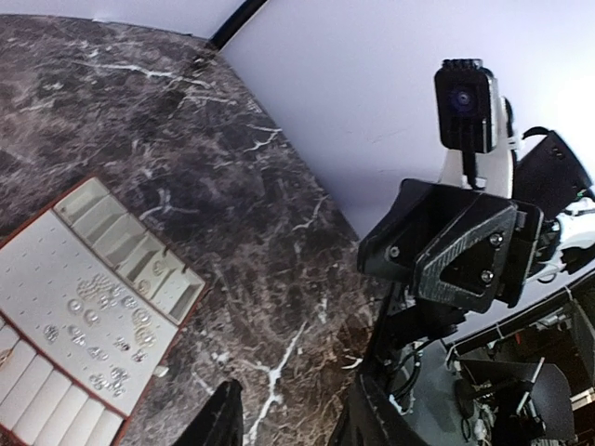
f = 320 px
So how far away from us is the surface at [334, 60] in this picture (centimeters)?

Close to 65.0 centimeters.

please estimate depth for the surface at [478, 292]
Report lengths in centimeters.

15.2 centimeters from the camera.

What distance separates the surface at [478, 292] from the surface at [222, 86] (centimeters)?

I get 58.1 centimeters.

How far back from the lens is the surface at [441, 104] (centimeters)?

The camera is 16.2 centimeters from the surface at [441, 104].

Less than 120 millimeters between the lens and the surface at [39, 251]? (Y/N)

N.

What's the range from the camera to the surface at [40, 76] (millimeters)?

Maybe 269 millimeters.

